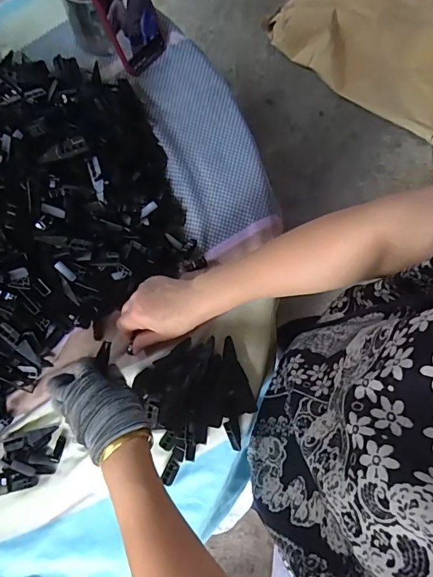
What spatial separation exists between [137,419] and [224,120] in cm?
44.4

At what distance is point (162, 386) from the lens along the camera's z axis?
51.1 centimetres

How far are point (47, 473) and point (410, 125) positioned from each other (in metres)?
1.638

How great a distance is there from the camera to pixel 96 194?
0.514 metres

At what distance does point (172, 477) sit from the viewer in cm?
48.9

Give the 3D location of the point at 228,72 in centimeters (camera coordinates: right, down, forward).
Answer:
(4.2, -83.1, 169.1)

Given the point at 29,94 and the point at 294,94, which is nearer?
the point at 29,94

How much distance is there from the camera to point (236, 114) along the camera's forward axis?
2.063 feet

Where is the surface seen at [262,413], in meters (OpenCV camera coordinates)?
(0.055, 0.152, 0.500)

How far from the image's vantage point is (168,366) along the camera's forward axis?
1.720ft

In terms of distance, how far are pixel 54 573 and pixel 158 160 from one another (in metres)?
0.543

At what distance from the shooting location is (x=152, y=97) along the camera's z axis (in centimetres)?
64.3

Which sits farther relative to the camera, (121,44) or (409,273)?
(121,44)

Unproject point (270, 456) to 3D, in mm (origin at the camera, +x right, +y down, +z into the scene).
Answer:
(56, 179, 435)

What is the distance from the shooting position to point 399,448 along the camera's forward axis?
0.242 meters

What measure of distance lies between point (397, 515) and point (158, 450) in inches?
13.11

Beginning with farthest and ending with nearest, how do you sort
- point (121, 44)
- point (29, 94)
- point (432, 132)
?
point (432, 132), point (121, 44), point (29, 94)

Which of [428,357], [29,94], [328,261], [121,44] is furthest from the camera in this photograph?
[121,44]

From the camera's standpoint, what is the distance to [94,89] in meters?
0.569

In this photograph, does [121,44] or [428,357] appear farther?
[121,44]

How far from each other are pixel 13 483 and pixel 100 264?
283mm

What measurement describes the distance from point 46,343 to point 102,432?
179 mm

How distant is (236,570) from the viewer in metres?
1.193
